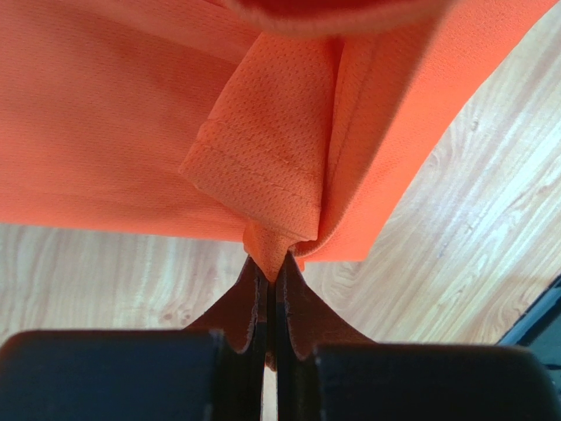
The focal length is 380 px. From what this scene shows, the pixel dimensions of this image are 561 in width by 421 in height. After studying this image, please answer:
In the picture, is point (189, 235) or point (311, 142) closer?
point (311, 142)

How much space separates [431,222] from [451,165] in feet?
0.126

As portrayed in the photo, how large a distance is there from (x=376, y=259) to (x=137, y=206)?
5.55 inches

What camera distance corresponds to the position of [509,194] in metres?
0.223

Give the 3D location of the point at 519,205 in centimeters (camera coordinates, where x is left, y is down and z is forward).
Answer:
(-14.5, -0.3, 23.0)

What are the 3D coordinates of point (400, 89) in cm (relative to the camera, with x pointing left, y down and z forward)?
(-3.4, -3.5, 10.9)

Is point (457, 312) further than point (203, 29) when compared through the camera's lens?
Yes

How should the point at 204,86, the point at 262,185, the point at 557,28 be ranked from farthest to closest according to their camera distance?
the point at 557,28 > the point at 204,86 > the point at 262,185

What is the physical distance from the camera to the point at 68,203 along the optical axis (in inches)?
6.40

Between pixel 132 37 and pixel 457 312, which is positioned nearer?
pixel 132 37

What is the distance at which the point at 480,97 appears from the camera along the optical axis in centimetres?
18.0

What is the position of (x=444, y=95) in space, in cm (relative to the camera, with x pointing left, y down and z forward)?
(-7.2, -5.1, 16.8)

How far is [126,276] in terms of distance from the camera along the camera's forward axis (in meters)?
0.198

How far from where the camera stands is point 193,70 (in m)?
0.143

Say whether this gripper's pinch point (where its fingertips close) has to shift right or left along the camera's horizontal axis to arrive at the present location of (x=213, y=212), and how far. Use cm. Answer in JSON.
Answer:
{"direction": "left", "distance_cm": 2.9}

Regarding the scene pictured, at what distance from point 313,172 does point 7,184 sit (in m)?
0.126

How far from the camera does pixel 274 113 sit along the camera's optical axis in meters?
0.111

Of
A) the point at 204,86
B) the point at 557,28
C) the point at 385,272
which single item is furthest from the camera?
the point at 385,272

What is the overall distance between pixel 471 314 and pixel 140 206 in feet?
0.851

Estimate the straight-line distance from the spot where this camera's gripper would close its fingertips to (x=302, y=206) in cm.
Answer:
3.9

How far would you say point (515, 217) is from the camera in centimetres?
23.6

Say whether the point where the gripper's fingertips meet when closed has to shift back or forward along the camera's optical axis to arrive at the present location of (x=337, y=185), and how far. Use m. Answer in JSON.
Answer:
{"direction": "back", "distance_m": 0.027}

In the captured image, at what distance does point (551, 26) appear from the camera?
0.545 ft

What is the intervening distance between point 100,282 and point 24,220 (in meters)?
0.051

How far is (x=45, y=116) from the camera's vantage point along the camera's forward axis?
0.140m

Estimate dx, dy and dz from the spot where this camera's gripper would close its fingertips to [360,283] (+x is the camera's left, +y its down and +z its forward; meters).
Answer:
(-0.054, 0.026, 0.093)

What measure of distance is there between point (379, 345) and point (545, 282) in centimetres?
32.3
